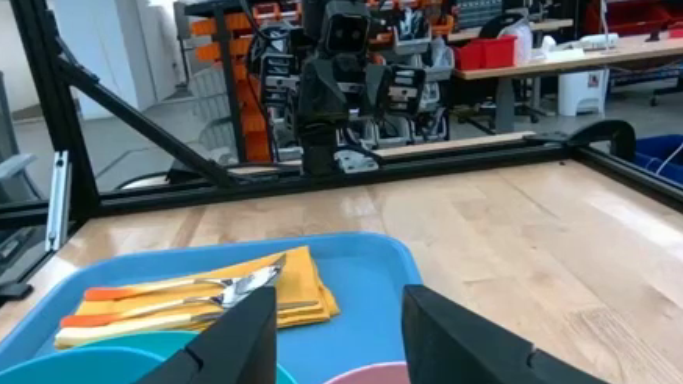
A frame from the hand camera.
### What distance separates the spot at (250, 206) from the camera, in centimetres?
approximately 70.6 centimetres

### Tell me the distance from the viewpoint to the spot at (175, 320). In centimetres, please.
approximately 40.4 centimetres

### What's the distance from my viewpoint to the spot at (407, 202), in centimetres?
approximately 66.4 centimetres

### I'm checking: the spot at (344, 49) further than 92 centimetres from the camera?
no

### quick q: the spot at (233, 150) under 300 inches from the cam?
yes

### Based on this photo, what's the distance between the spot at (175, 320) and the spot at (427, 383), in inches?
approximately 14.0 inches

